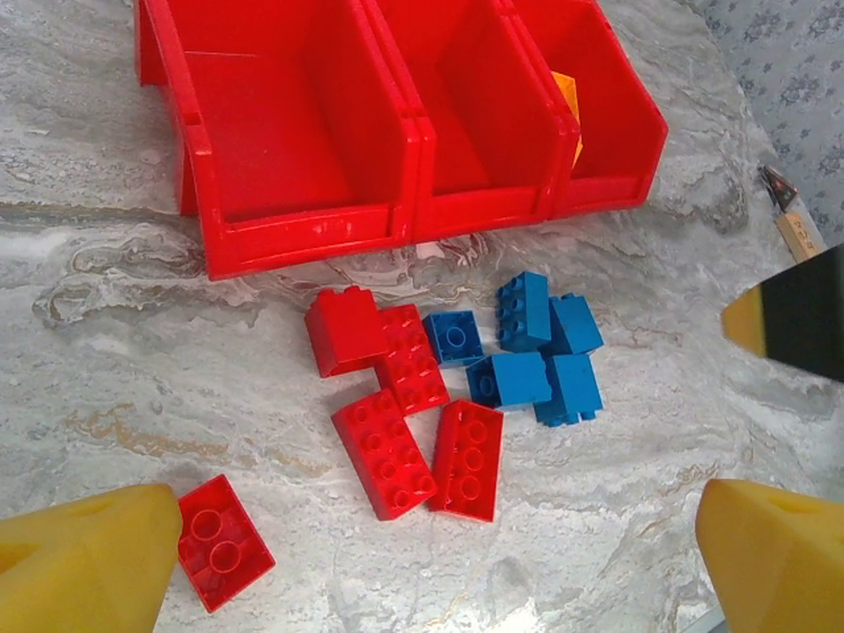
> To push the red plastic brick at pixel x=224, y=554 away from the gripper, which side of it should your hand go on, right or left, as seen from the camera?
Right.
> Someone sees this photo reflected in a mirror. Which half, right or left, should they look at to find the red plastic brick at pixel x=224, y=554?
Right.
